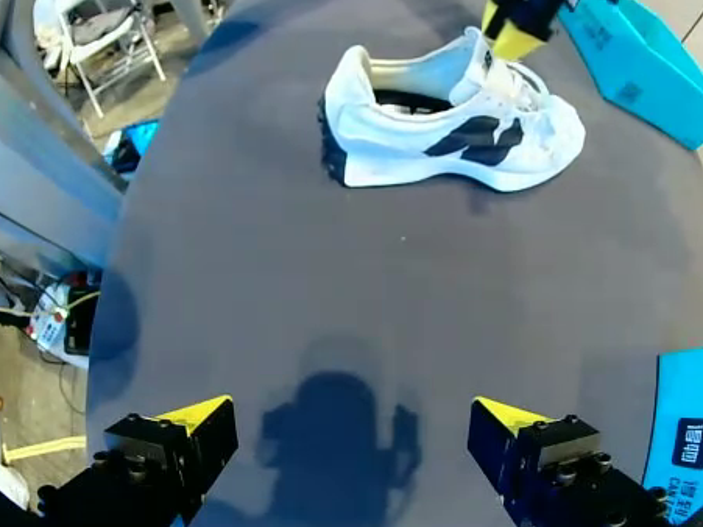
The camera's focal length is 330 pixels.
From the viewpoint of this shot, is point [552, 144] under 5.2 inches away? No
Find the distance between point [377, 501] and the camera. 8.8 inches
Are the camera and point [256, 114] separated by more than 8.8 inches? Yes
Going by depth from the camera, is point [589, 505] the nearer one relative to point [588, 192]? Yes
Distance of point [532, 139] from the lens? 10.4 inches
